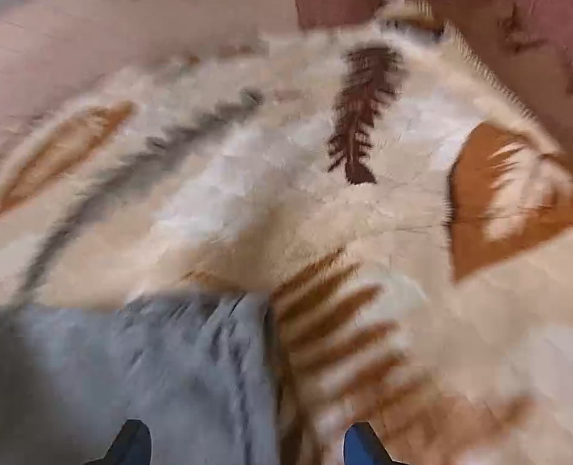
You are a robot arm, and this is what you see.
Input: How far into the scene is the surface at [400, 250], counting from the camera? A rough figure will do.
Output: ~8 in.
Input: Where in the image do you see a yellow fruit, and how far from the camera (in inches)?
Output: Not in the image.
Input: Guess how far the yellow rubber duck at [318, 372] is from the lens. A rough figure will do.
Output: Not found.
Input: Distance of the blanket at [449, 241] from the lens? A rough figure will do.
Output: ~8 in.
